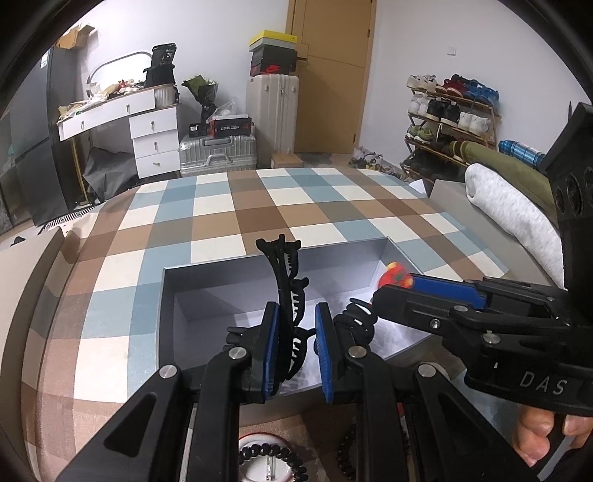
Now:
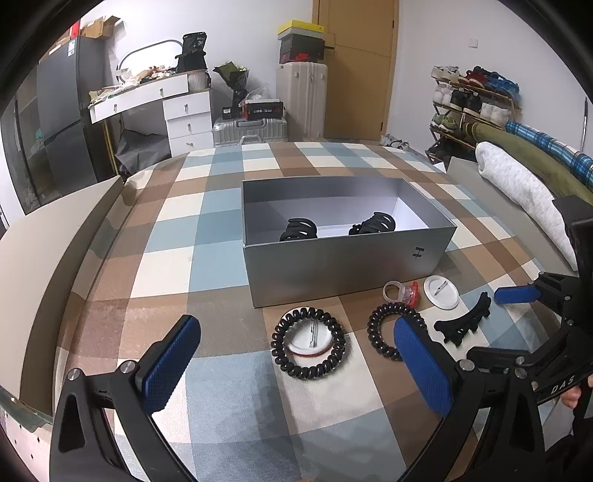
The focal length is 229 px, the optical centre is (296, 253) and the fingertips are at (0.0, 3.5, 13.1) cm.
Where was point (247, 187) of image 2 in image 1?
[170, 276]
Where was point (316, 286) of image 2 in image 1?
[269, 410]
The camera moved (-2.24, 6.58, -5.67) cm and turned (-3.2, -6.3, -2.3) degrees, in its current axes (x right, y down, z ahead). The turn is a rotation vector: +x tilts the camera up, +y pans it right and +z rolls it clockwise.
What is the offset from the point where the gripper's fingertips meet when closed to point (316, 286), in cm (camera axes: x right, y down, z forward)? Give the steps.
In image 1: (269, 410)
Lens distortion: too large to triangulate
Estimated depth ≈ 17.3 cm
Right of the camera = (x − centre x) × depth ÷ focal length = (316 − 296) × 17.3 ÷ 229 = 1.5 cm
Down from the camera = (y − centre y) × depth ÷ focal length = (286 − 253) × 17.3 ÷ 229 = 2.5 cm
Offset = (right, down, depth) − fingertips = (1.5, 2.5, 17.3) − (0.0, 3.5, 13.1) = (1.5, -1.0, 4.2) cm
Between the fingers? no
